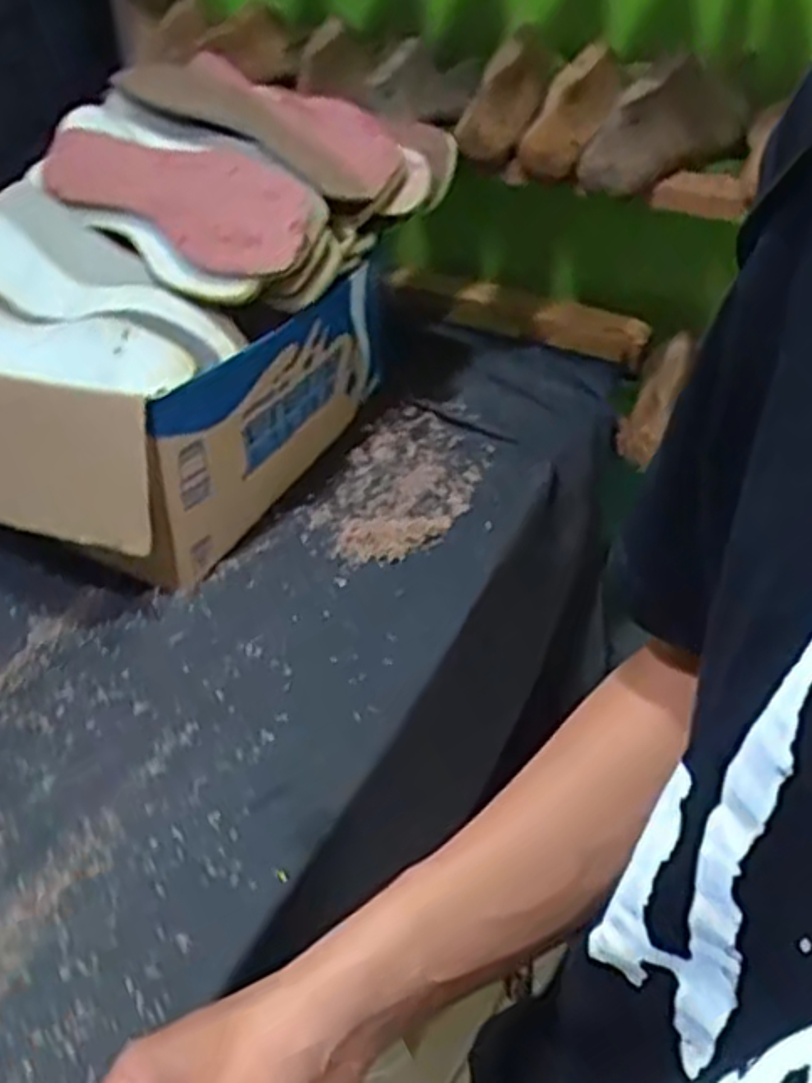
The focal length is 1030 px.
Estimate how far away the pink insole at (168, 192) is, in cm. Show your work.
Opposite edges: (56, 133), (303, 255)
Real size ≈ 20.7 cm
Apparent size = √((303 - 56)² + (255 - 133)²) = 275 px
Depth = focal length × real size / apparent size = 1030 × 20.7 / 275 = 77.5 cm
